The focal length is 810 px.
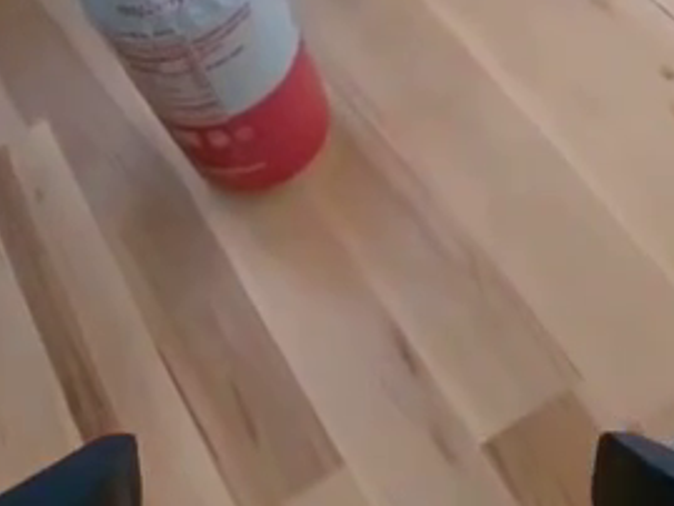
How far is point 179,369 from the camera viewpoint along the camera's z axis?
1.066 ft

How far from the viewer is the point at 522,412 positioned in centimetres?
28.8

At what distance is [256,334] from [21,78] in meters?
0.202

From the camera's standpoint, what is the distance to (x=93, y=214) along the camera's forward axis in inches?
14.57

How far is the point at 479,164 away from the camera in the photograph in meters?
0.336

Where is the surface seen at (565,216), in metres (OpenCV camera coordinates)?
(0.087, -0.013, 0.317)

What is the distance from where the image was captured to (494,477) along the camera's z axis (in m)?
0.279

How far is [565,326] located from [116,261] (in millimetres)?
190

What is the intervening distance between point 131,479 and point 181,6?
190mm

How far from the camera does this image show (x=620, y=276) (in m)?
0.302

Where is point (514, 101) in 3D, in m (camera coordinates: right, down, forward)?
(0.073, -0.062, 0.345)

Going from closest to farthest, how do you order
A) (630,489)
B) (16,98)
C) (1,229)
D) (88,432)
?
(630,489) < (88,432) < (1,229) < (16,98)

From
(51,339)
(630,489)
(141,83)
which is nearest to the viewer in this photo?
(630,489)

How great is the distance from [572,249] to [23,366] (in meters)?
0.231

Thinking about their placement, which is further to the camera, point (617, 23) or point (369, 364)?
point (617, 23)

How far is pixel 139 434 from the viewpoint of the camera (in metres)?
0.316

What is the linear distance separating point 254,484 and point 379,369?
6.4 centimetres

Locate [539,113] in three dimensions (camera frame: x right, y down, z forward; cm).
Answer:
(8.2, -5.6, 34.0)

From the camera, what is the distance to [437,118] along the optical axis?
35.0 cm

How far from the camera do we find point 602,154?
326 mm

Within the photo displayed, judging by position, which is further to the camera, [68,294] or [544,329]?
[68,294]

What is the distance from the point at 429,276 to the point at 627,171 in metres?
0.085

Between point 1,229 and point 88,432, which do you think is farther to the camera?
point 1,229
